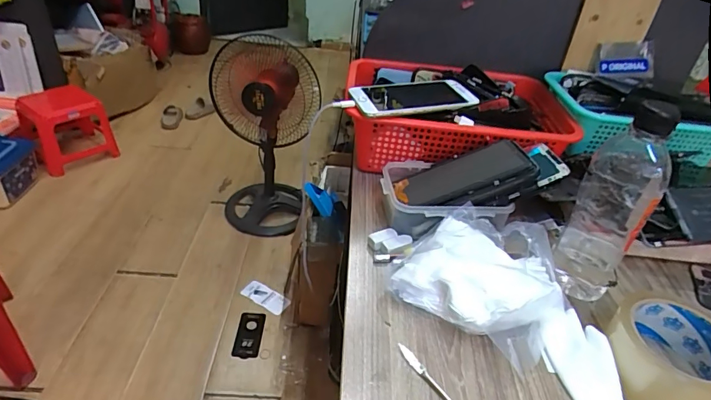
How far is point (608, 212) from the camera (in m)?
0.381
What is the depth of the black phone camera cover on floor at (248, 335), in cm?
125.6
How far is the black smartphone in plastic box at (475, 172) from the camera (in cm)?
49.9
